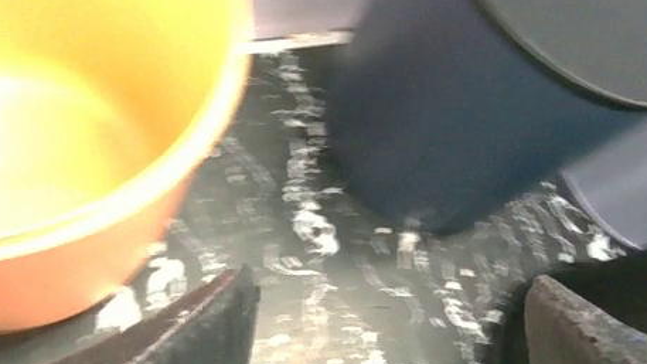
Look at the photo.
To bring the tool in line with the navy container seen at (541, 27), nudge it right.
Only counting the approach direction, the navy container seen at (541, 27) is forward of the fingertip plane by 231 mm.
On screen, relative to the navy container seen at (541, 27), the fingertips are lower.
